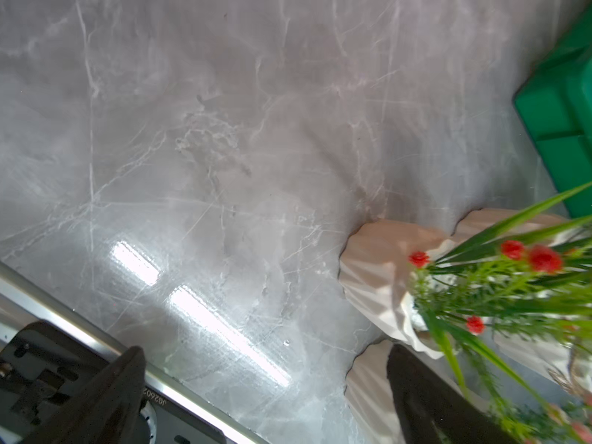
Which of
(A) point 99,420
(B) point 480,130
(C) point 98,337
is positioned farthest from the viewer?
(B) point 480,130

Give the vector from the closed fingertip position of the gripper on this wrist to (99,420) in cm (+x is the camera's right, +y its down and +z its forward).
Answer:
(-4.3, 0.2, -3.3)

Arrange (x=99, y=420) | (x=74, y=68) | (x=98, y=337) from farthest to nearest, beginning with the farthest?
1. (x=98, y=337)
2. (x=74, y=68)
3. (x=99, y=420)

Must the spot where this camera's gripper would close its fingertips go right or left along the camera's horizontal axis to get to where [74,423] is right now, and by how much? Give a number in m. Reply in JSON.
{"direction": "left", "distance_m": 0.043}

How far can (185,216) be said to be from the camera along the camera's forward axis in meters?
0.196

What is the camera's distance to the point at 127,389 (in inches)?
2.97

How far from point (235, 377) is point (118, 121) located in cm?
22.6

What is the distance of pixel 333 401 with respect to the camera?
10.48 inches

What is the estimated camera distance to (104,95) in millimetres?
166

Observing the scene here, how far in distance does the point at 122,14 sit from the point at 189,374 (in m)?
0.272

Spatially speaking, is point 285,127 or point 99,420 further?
point 285,127

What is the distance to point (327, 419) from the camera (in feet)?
0.875

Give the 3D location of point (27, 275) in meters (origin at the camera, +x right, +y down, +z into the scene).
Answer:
(-0.198, 0.037, 0.163)

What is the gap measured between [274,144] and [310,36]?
9.1 cm

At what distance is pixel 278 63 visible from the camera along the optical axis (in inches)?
8.14

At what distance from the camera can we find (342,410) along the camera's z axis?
0.891ft

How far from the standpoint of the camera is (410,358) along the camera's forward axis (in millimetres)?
92

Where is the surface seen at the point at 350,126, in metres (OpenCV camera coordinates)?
(0.048, -0.083, 0.236)

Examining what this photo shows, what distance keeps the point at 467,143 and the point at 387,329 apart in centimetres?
20.6

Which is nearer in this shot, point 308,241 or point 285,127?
point 285,127

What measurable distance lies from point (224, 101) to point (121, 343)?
203 millimetres

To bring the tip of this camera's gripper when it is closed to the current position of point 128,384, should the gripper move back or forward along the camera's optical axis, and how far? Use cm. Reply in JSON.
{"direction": "back", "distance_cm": 1.9}

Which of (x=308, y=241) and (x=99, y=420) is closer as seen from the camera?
(x=99, y=420)

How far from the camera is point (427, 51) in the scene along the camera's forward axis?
254 mm

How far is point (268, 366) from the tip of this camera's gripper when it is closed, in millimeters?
163

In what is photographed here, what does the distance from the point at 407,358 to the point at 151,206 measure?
0.618 ft

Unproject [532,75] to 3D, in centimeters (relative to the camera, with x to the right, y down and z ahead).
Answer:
(25.5, -15.0, 30.0)
